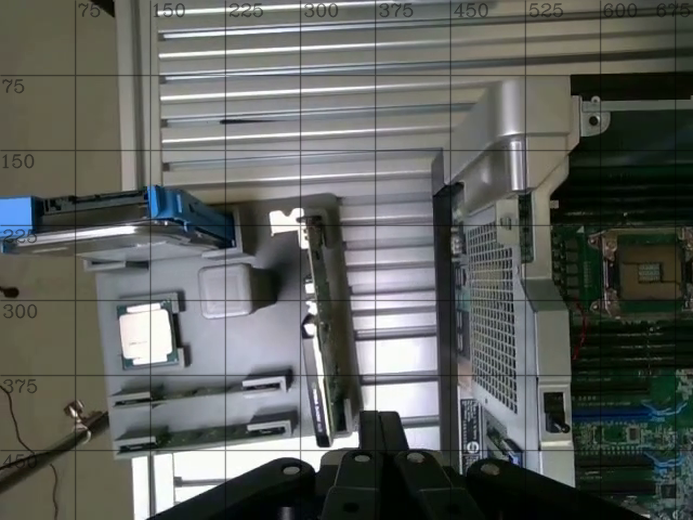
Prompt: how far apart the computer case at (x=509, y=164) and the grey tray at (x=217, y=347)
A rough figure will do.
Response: 28 cm.

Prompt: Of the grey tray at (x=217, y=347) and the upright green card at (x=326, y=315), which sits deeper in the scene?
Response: The grey tray.

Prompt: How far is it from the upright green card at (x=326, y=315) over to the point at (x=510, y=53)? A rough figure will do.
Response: 29 cm.

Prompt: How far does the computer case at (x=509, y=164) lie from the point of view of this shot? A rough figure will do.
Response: 22 cm.

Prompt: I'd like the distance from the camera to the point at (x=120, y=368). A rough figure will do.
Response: 37 cm.

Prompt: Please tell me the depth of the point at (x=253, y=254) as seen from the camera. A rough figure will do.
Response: 37 cm.

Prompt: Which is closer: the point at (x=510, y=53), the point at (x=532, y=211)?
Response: The point at (x=532, y=211).

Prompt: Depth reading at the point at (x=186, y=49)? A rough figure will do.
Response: 39 cm.

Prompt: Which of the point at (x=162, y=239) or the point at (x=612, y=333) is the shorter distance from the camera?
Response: The point at (x=162, y=239).

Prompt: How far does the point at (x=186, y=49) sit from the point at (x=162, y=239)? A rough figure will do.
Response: 23 cm.

